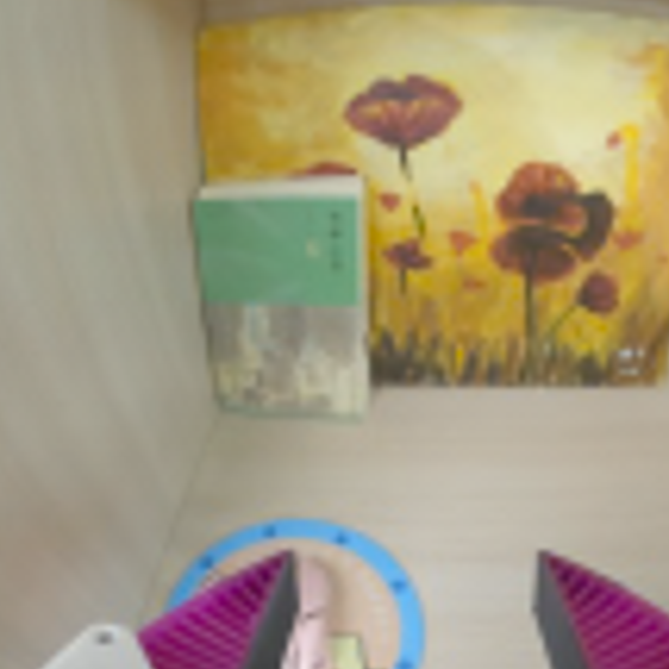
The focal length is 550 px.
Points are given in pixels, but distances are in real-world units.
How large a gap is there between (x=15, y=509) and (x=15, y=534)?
1.6 cm

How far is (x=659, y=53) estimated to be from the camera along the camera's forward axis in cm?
39.4

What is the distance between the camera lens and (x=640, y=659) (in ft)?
0.28

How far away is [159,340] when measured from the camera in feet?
1.57

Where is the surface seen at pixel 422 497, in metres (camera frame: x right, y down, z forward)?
(0.078, 0.149, 0.483)

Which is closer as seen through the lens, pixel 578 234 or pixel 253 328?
pixel 578 234

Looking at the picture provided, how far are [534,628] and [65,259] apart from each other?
43.6cm

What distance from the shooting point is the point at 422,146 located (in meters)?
0.49

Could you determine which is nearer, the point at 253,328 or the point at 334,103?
the point at 334,103

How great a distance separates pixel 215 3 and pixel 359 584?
0.58 m

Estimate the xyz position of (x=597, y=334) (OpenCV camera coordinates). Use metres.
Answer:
(0.273, -0.001, 0.526)

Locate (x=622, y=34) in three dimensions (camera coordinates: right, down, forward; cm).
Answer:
(25.4, -28.3, 39.7)

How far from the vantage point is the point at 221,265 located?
1.766 ft

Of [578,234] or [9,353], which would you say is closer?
[9,353]

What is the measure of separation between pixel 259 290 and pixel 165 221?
0.12 meters

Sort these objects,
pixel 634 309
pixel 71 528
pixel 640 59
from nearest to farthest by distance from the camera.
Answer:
pixel 71 528 → pixel 640 59 → pixel 634 309

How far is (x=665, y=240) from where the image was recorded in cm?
46.9

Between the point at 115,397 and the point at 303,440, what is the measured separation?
0.716ft

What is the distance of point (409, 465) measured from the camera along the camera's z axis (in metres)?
0.52

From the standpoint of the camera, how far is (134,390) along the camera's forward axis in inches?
17.16

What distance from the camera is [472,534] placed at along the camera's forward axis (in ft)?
1.45

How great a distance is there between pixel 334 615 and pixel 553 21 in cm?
54.8

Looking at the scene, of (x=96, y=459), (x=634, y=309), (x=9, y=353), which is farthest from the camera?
(x=634, y=309)
